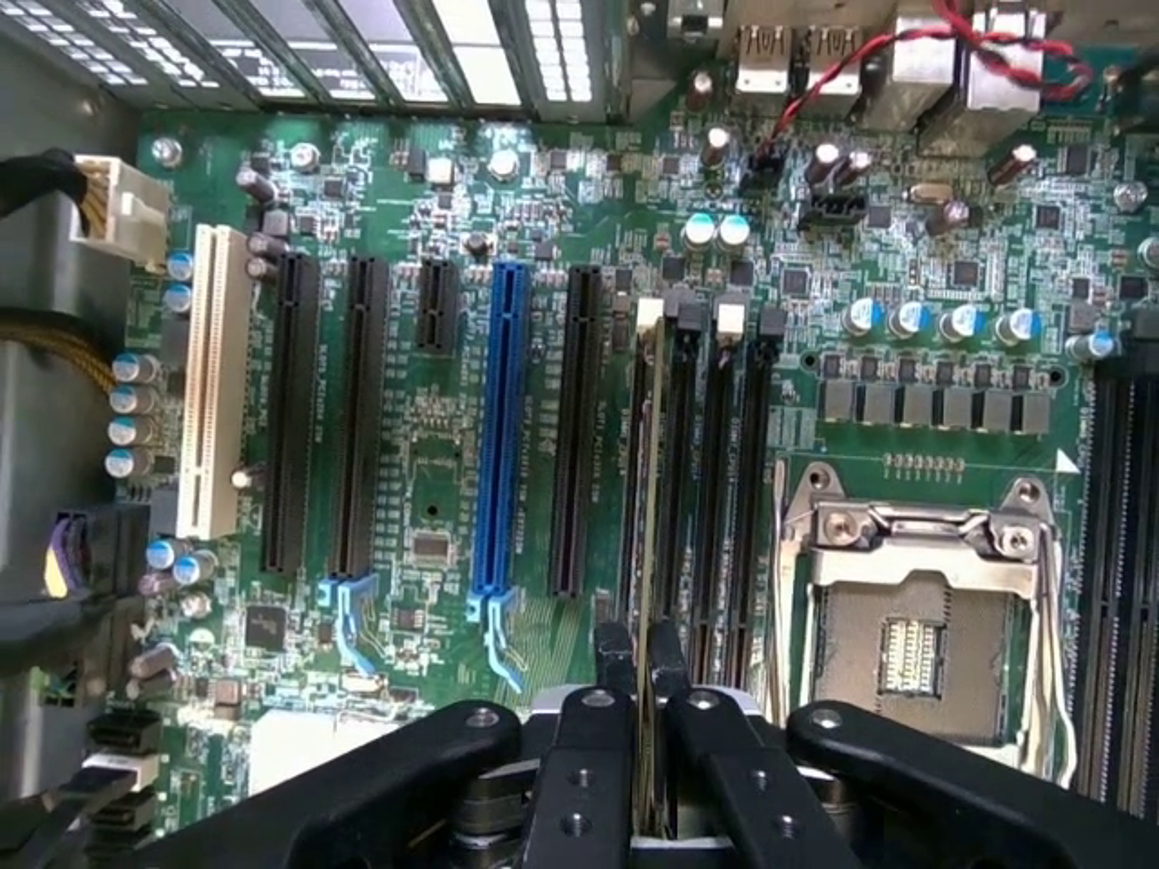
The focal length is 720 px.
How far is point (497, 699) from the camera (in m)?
0.202
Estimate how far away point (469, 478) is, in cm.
20.3
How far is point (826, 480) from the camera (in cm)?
19.5
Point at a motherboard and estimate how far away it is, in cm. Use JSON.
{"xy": [433, 471], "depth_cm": 20.4}
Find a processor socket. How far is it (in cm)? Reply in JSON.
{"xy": [913, 627], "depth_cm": 19.2}
